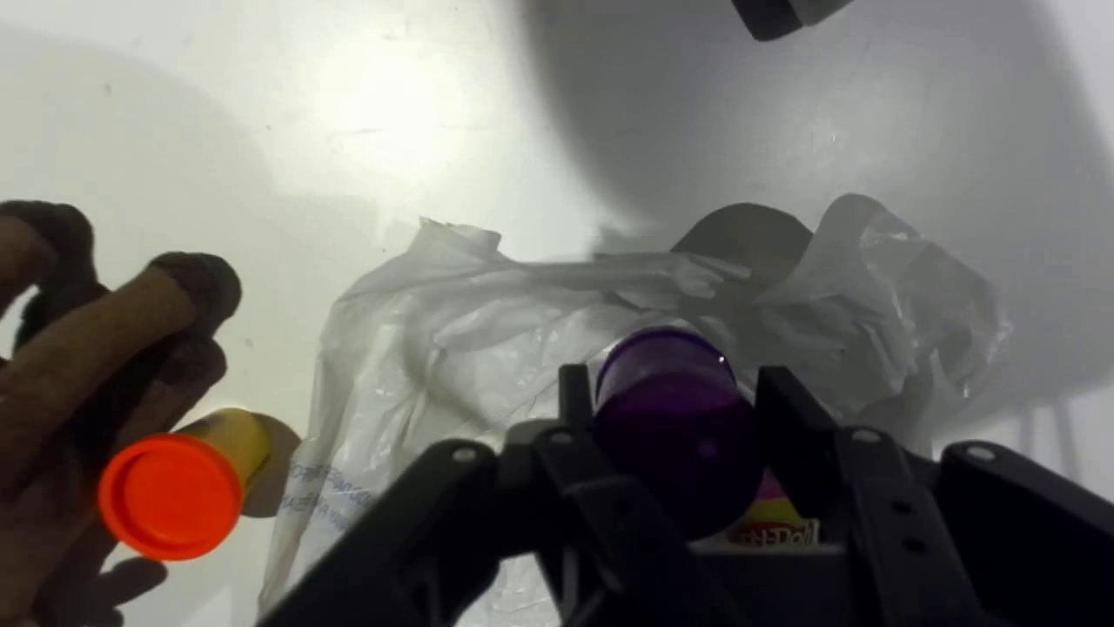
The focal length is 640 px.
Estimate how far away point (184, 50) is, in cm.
26.3
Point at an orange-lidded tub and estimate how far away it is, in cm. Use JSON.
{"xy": [178, 496], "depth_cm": 25.0}
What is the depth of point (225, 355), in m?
0.292
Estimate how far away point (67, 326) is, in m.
0.231
